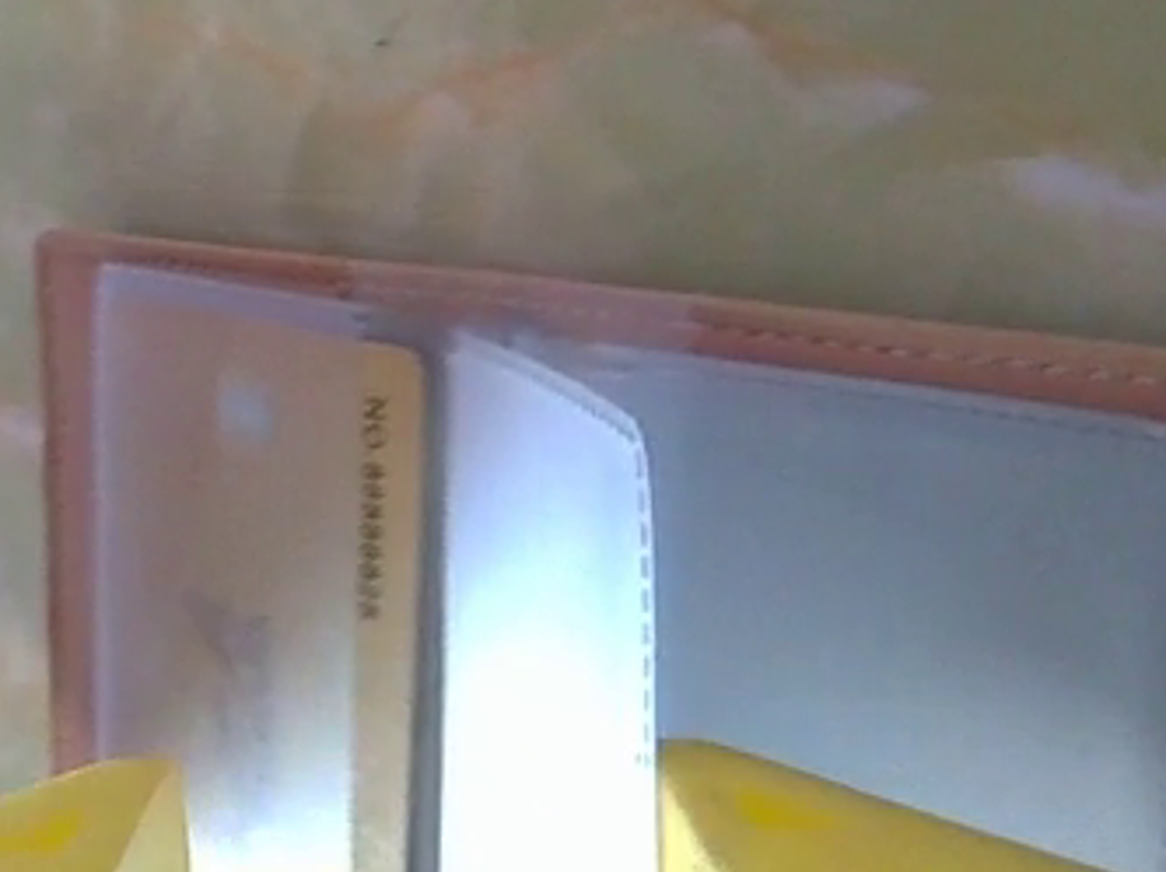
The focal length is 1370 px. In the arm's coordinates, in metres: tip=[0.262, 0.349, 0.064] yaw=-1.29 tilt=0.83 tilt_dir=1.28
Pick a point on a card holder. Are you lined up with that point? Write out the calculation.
Card holder: at (1115, 607)
Going straight down, the gripper lands at: (752, 651)
Error right in the image ≈ 0.030 m
Error up in the image ≈ 0.008 m
Image right, in the arm's axes = (cos(yaw), sin(yaw)) = (cos(-1.29), sin(-1.29)) = (0.277, -0.961)
Image up, in the arm's axes = (-sin(yaw), cos(yaw)) = (0.961, 0.277)
Move = error right × image right + error up × image up = 0.030 × (0.277, -0.961) + 0.008 × (0.961, 0.277) = (0.016, -0.027) m
New position = tip + move = (0.262, 0.349) + (0.016, -0.027) = (0.278, 0.322) m
Distance to move = √(0.016² + (-0.027)²) = 0.031 m
Lined up (within 0.02 m)? 0.031 ≥ 0.02, so no
